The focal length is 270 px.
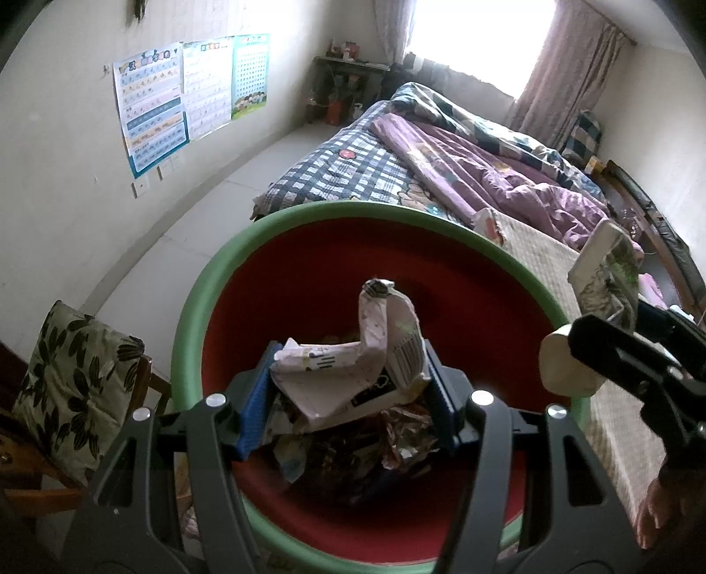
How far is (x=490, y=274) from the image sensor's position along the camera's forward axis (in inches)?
7.79

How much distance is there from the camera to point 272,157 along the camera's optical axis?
181.7 centimetres

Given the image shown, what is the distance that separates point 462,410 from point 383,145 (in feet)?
4.282

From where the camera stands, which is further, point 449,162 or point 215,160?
point 215,160

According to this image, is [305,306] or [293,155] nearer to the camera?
[305,306]

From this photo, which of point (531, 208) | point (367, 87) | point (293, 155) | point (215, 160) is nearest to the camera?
point (531, 208)

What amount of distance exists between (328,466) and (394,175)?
100.5cm

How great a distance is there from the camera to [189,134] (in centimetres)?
109.7

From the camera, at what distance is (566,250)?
33.5 cm

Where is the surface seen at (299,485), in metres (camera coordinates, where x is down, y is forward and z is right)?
(0.193, 0.194, -0.048)

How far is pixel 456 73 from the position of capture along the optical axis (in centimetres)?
192.8

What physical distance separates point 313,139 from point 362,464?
7.698 ft

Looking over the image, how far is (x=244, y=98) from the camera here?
53.93 inches

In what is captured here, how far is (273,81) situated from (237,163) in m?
0.683

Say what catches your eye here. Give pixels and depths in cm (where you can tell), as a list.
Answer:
- purple quilt (486, 177): 104.9 cm
- leaf-print cushion (66, 380)
- crumpled white paper pack (353, 375): 9.5 cm

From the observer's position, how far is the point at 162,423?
0.203 feet

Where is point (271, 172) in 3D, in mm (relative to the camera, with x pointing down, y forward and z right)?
(-710, 1689, -537)

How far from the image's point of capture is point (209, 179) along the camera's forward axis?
1435 mm
